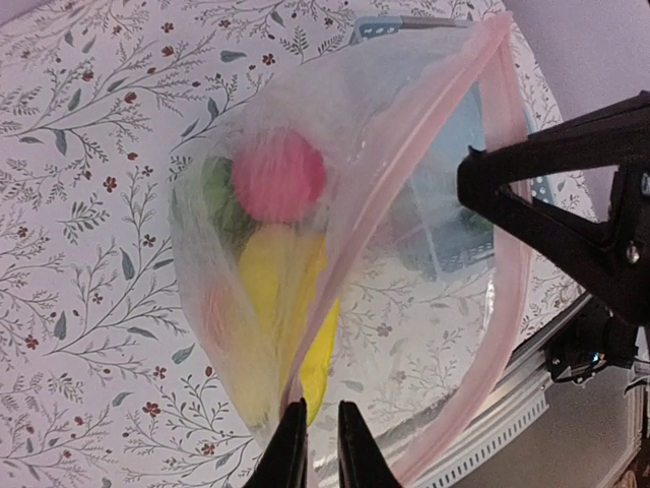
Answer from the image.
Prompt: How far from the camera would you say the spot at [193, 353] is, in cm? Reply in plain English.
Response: Relative to the camera, the spot at [193, 353] sits at a depth of 33.3 cm.

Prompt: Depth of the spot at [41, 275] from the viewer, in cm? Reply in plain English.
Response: The distance between the camera and the spot at [41, 275] comes out to 29.7 cm.

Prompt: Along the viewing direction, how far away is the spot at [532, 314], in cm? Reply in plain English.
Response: Seen from the camera, the spot at [532, 314] lies at a depth of 44.2 cm.

